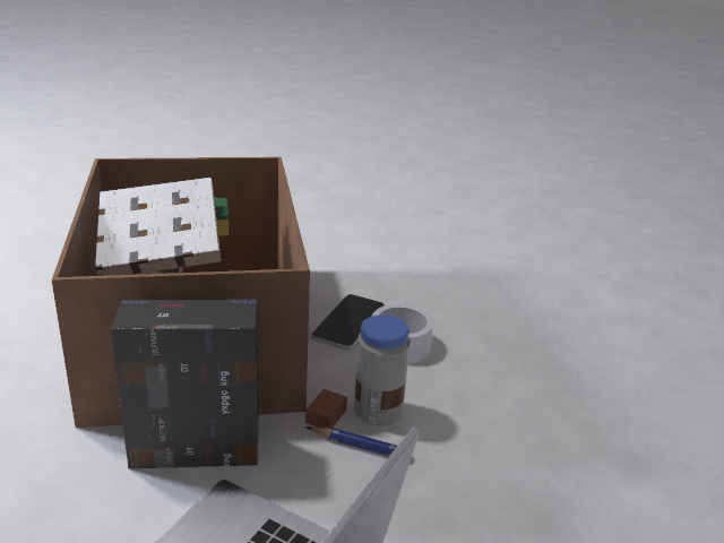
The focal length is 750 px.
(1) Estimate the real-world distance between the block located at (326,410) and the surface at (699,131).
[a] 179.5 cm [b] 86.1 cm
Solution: a
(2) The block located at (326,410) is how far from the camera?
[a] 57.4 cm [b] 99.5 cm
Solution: b
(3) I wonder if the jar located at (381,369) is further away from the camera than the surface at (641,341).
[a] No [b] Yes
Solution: a
